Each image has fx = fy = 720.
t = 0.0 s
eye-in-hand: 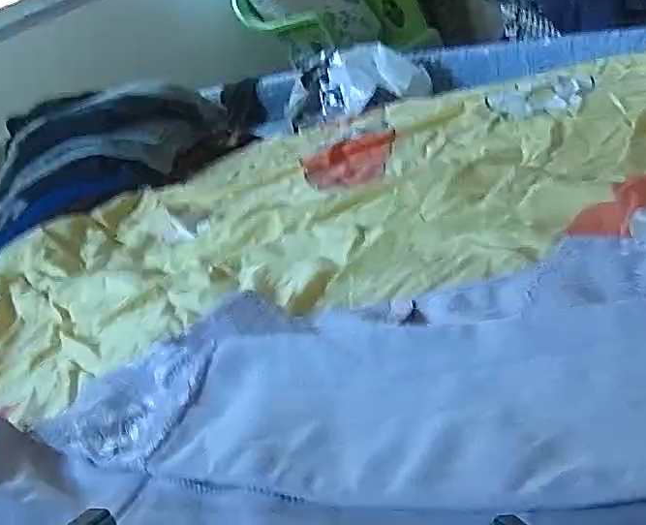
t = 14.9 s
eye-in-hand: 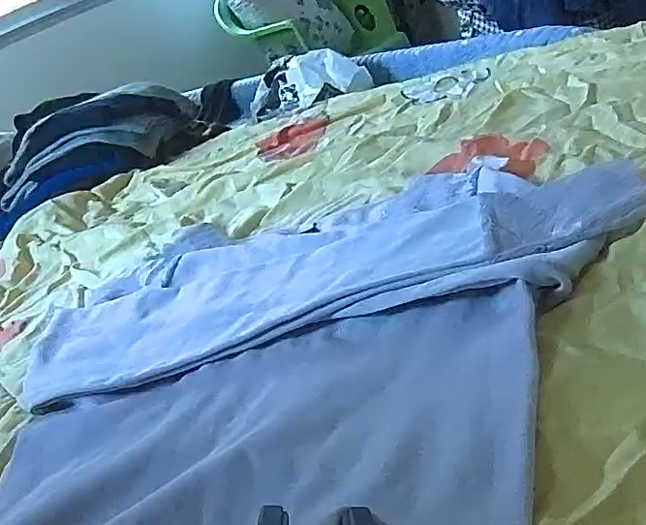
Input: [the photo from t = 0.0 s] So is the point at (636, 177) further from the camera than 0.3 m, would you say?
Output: Yes
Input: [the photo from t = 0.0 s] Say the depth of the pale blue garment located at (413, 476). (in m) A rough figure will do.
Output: ~0.24 m
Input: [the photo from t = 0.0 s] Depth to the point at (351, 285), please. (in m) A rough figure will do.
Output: ~0.41 m
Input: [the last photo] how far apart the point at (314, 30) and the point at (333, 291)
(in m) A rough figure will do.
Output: ~2.11 m
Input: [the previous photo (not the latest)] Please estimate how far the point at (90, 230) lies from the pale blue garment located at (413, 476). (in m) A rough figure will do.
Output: ~0.54 m
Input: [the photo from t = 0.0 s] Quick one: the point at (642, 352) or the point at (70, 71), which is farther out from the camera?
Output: The point at (70, 71)
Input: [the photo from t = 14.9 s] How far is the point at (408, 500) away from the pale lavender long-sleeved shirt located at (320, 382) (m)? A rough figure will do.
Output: ~0.10 m
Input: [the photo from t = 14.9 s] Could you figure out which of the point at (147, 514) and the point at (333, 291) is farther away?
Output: The point at (333, 291)
